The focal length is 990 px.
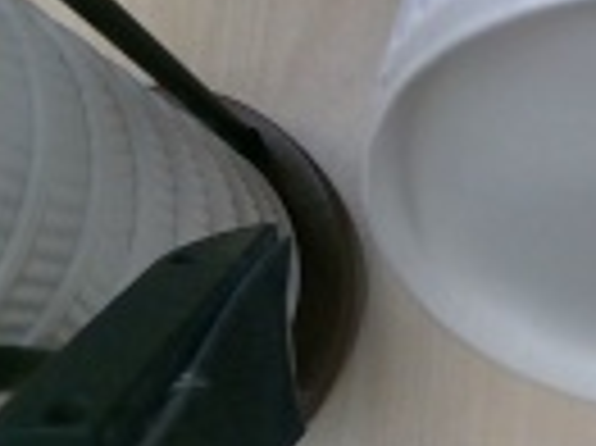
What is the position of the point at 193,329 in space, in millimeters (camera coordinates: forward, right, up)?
(85, -8, -9)

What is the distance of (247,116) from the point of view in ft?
0.86

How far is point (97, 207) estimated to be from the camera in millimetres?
165

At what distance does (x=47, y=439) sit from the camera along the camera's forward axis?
0.231 ft

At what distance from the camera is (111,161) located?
17.0 cm

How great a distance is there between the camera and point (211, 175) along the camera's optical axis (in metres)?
0.21

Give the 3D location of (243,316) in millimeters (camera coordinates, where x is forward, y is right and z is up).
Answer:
(91, -4, -8)

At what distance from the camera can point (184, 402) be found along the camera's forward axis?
8.0 centimetres

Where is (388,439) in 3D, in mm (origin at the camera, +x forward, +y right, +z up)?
(246, 23, -53)

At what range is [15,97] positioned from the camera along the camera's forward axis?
0.15 m

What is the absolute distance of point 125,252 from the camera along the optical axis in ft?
0.57

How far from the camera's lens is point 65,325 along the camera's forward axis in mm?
165

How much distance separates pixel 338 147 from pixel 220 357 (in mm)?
187
